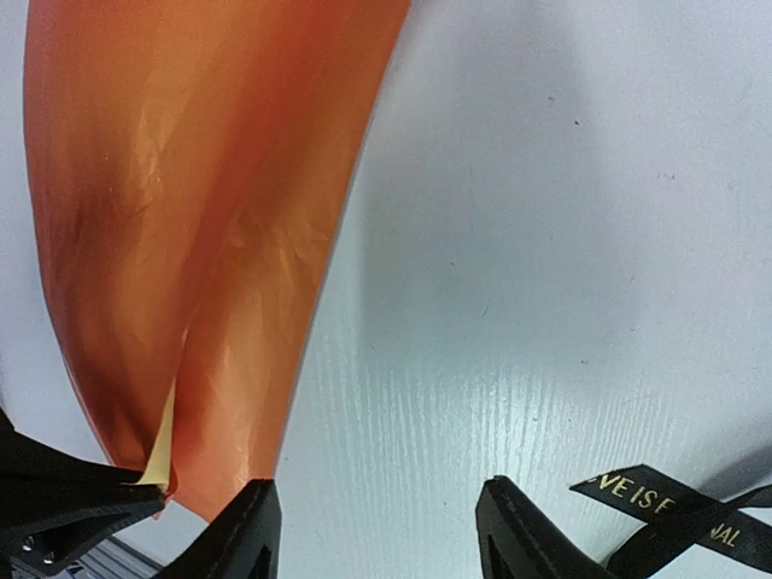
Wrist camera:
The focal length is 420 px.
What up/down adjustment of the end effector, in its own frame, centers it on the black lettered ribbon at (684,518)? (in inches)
You'd move 2.4in down.

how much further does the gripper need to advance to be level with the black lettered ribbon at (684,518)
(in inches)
The black lettered ribbon at (684,518): 0.4in.

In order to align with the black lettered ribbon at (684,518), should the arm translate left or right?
For the black lettered ribbon at (684,518), it's right.

